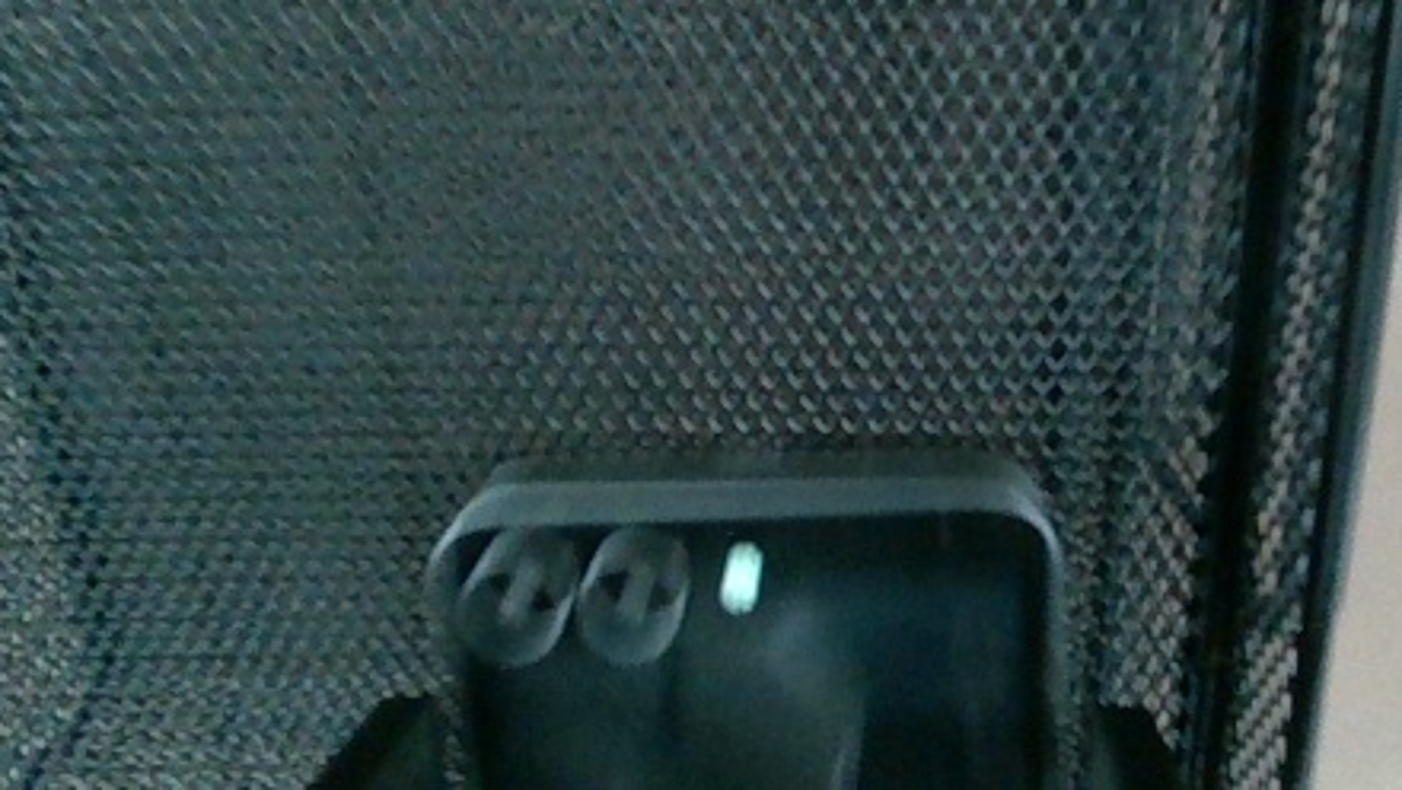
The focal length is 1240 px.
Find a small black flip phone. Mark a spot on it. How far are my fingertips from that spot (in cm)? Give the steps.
Where the fingertips would meet: at (777, 746), depth ~ 16.4 cm
Small black flip phone: at (759, 775), depth ~ 14.1 cm
Ahead = object depth - fingertip depth = 14.1 - 16.4 = -2.3 cm
Right of the fingertips ~ -0.1 cm
Down from the fingertips ~ -0.5 cm
Straight-line distance = sqrt(ahead**2 + right**2 + down**2) = sqrt((-2.3)**2 + (-0.1)**2 + (-0.5)**2) = 2.4 cm
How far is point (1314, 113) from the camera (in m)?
0.154
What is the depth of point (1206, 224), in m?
0.231
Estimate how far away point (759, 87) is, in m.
0.261
